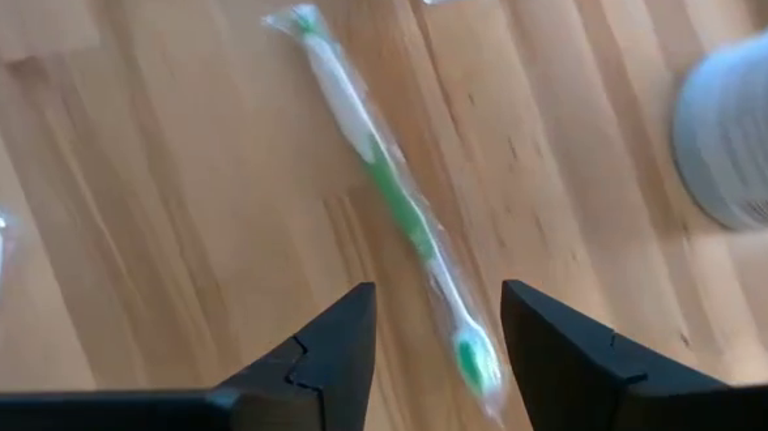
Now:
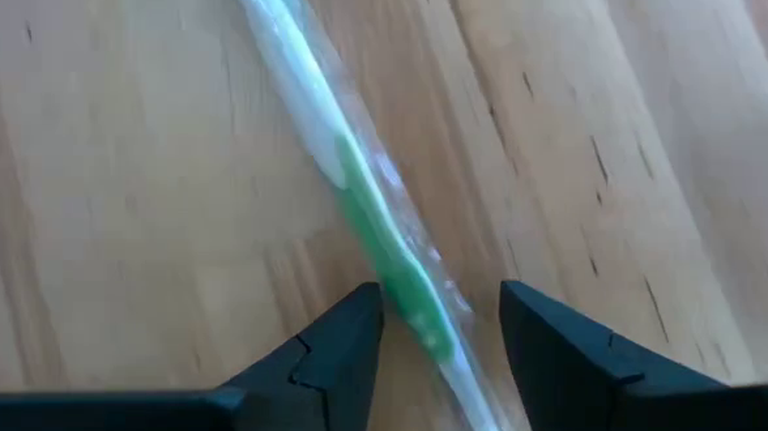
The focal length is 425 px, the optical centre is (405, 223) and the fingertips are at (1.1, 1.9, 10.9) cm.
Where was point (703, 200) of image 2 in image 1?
[565, 176]
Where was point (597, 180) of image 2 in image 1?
[510, 159]
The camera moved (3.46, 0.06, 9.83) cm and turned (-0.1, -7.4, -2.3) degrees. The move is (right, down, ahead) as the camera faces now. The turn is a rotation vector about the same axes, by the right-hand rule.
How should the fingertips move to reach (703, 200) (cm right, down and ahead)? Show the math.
In image 1: (565, 176)
Lens distortion: small
Corrected for the turn = (565, 176) rotated by (0.1, 7.4, 2.3) degrees = (633, 180)
Parallax in x = 633 - 703 = -70 px
Pixels from centre = 633 - 405 = 228 px
Depth = (focal length * move right - pixels from centre * move ahead) / parallax = (425 * 3.46 - 228 * 9.83) / (-70) = (1470.5 - 2241.24) / (-70) = -770.74 / (-70) = 11.0 cm
Right of the camera = (x - centre x) * depth / focal length = (703 - 405) * 11.0 / 425 = 7.7 cm
Down from the camera = (y - centre y) * depth / focal length = (200 - 223) * 11.0 / 425 = -0.6 cm
Offset = (right, down, depth) - fingertips = (7.7, -0.6, 11.0) - (1.1, 1.9, 10.9) = (6.6, -2.5, 0.1) cm
If I closed now, would that point be between the fingertips? no
